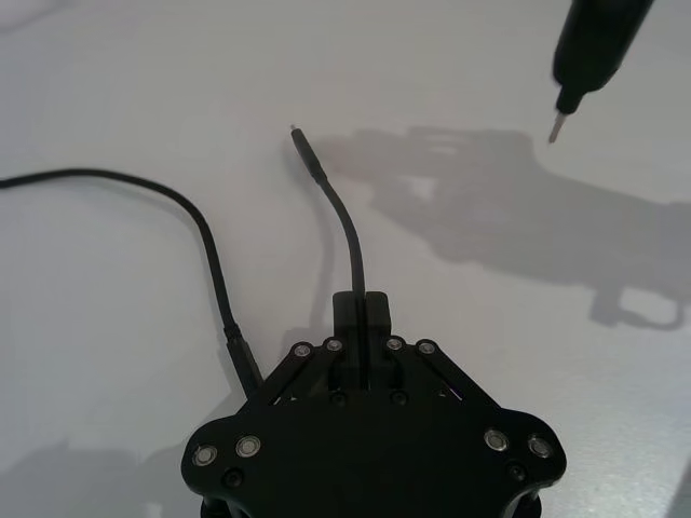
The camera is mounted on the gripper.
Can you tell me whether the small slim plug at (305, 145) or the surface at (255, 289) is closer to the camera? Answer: the surface at (255, 289)
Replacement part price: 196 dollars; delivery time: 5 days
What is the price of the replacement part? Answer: The replacement part costs 196 dollars.
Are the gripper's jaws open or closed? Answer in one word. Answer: Closed
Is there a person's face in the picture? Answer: No, there isn't.
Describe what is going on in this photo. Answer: A black gripper at the bottom of the view holds a thin dark cable with a slim tip over a plain pale surface. Another dark cable curves in from the left, and a dark tool-like object with a thin metal tip pokes in at the top right. A large soft shadow falls across the right side.
